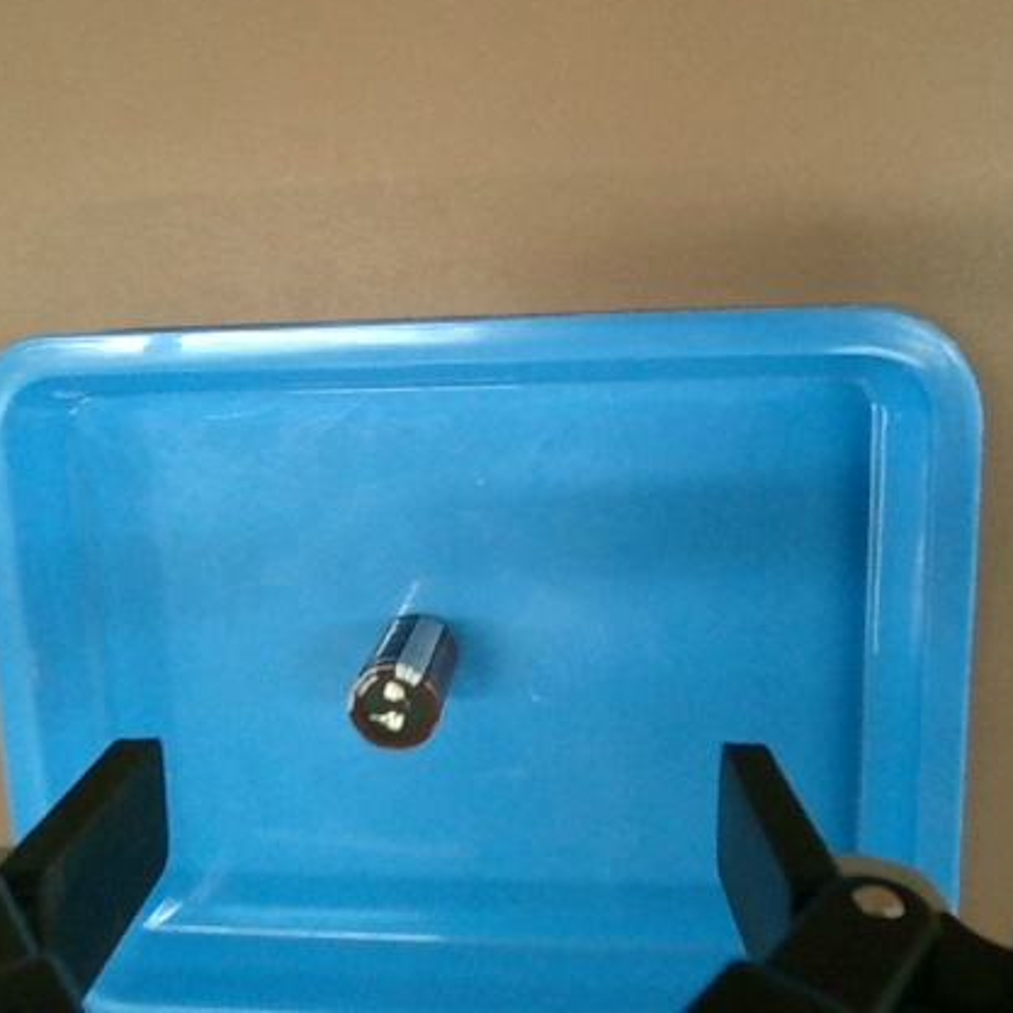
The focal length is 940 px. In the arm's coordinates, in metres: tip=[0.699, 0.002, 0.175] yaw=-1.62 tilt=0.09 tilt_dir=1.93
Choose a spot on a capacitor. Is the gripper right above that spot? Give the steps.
Capacitor: at (404, 678)
Where the gripper would land: (513, 553)
Offset right in the image ≈ -0.032 m
Offset up in the image ≈ -0.030 m
Image right, in the arm's axes = (cos(yaw), sin(yaw)) = (cos(-1.62), sin(-1.62)) = (-0.049, -0.999)
Image up, in the arm's axes = (-sin(yaw), cos(yaw)) = (0.999, -0.049)
Move = offset right · image right + offset up · image up = -0.032 · (-0.049, -0.999) + (-0.030) · (0.999, -0.049) = (-0.028, 0.033) m
Goal = tip + move = (0.699, 0.002) + (-0.028, 0.033) = (0.671, 0.035) m
Length of the move = √((-0.028)² + 0.033²) = 0.043 m
Lined up (within 0.02 m)? 0.043 ≥ 0.02, so no
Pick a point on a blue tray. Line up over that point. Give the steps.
Blue tray: at (683, 528)
Where the gripper would land: (513, 553)
Offset right in the image ≈ 0.061 m
Offset up in the image ≈ 0.009 m
Image right, in the arm's axes = (cos(yaw), sin(yaw)) = (cos(-1.62), sin(-1.62)) = (-0.049, -0.999)
Image up, in the arm's axes = (-sin(yaw), cos(yaw)) = (0.999, -0.049)
Move = offset right · image right + offset up · image up = 0.061 · (-0.049, -0.999) + 0.009 · (0.999, -0.049) = (0.006, -0.061) m
Goal = tip + move = (0.699, 0.002) + (0.006, -0.061) = (0.705, -0.059) m
Length of the move = √(0.006² + (-0.061)²) = 0.061 m
Lined up before moving (within 0.02 m)? 0.061 ≥ 0.02, so no
